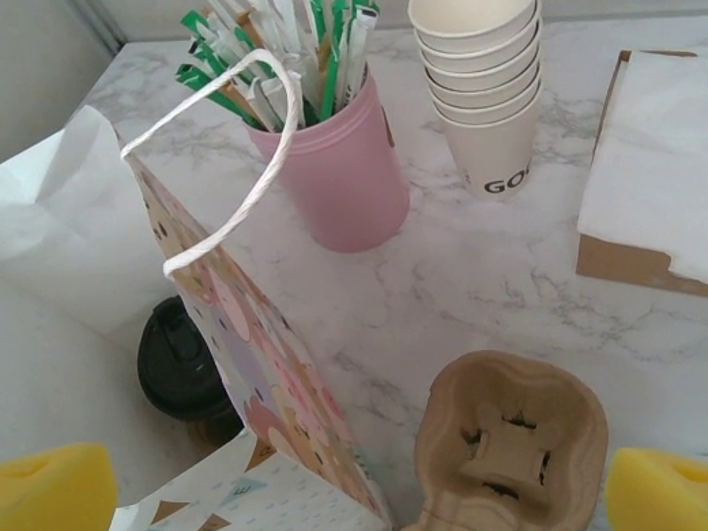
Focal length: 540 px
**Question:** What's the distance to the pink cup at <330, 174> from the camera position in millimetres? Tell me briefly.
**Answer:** Roughly 429 mm.

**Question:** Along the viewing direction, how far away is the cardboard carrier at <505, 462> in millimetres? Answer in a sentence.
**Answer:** That's 346 mm.

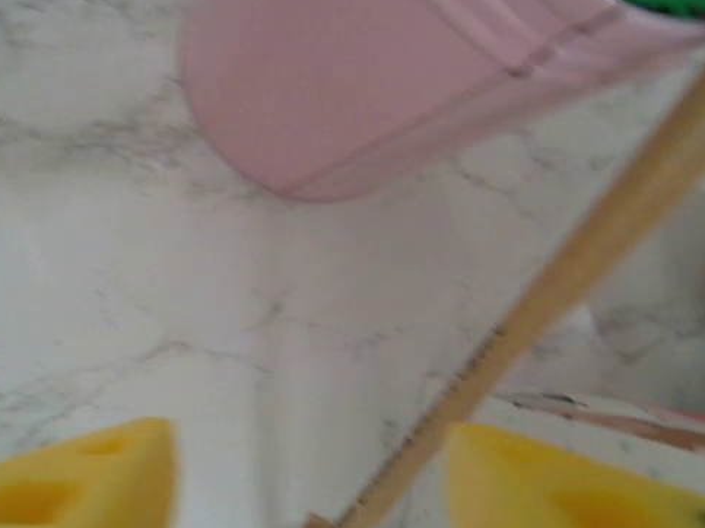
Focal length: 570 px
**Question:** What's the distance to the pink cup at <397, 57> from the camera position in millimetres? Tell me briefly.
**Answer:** Roughly 112 mm.

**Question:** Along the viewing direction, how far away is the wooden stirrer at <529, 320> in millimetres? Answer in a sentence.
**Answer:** That's 109 mm.

